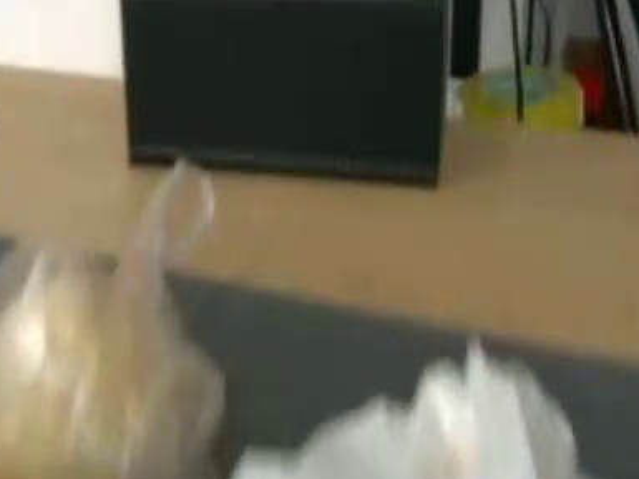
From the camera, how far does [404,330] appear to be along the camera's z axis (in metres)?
0.38

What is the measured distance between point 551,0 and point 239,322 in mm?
2470

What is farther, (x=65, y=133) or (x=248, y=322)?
(x=65, y=133)

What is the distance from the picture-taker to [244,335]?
1.213 feet

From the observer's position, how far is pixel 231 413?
12.91 inches

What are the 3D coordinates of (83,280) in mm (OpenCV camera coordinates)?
(-79, 10, 268)

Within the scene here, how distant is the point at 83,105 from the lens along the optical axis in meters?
0.64

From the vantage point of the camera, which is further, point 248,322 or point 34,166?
point 34,166

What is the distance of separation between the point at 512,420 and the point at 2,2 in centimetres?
62.3

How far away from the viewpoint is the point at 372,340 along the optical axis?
14.71 inches

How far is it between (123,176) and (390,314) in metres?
0.22

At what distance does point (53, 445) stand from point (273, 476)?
6.6 centimetres

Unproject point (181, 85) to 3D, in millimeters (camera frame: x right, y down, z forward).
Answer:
(-87, -73, 498)

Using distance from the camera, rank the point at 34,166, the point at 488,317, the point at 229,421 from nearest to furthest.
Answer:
1. the point at 229,421
2. the point at 488,317
3. the point at 34,166

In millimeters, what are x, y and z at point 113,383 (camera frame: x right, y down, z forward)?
(-66, 34, 258)

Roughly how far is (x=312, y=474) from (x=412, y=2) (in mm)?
274

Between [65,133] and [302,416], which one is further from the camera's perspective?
[65,133]

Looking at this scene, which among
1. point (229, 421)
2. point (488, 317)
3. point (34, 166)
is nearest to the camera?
point (229, 421)

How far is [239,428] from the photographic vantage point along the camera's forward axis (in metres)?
0.32

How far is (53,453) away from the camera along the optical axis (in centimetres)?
24.3

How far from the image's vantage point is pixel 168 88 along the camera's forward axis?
501mm

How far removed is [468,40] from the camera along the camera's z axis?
1255 mm

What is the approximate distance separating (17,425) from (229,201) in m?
0.25
